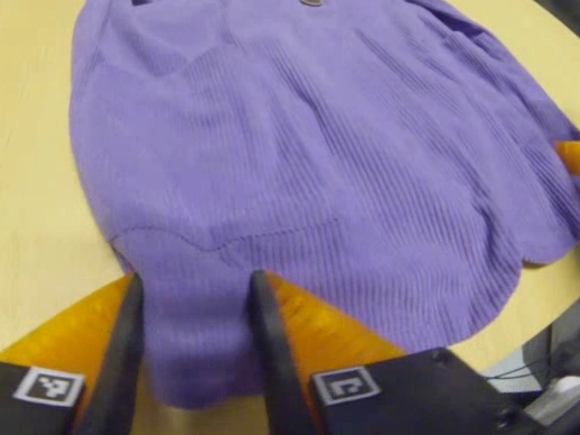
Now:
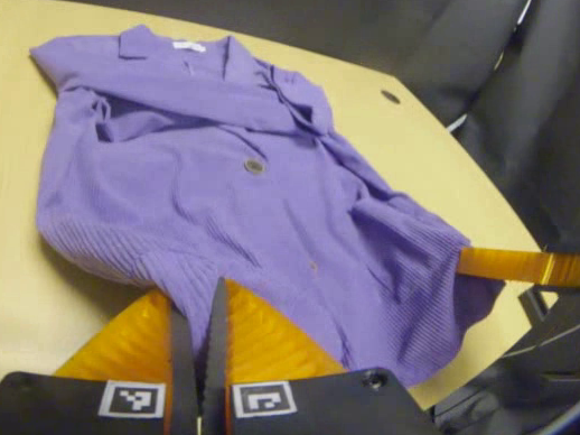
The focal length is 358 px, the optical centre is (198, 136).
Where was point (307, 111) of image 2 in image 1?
out of view
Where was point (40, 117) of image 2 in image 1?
[74, 8]
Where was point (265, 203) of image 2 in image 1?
[333, 30]
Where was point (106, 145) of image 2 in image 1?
[143, 5]
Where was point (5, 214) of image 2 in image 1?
[41, 83]
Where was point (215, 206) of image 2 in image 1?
[274, 33]
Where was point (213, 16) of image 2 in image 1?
out of view
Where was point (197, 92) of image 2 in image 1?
out of view
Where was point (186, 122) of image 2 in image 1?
out of view
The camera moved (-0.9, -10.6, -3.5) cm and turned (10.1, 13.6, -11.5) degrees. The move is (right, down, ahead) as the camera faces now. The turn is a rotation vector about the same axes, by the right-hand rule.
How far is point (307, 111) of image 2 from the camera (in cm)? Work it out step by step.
In image 1: out of view, so can't triangulate
Estimated depth ≈ 45.0 cm
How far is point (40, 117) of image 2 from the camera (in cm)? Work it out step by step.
In image 1: (74, 8)
Lens distortion: too large to triangulate
Estimated depth ≈ 37.0 cm
